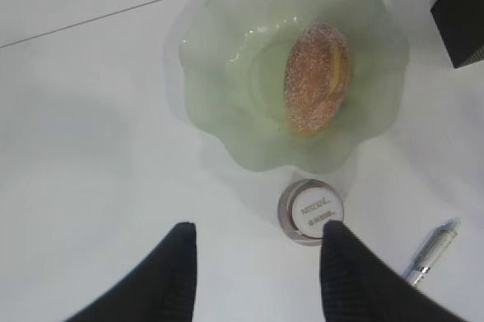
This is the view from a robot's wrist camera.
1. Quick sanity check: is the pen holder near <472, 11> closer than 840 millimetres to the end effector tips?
yes
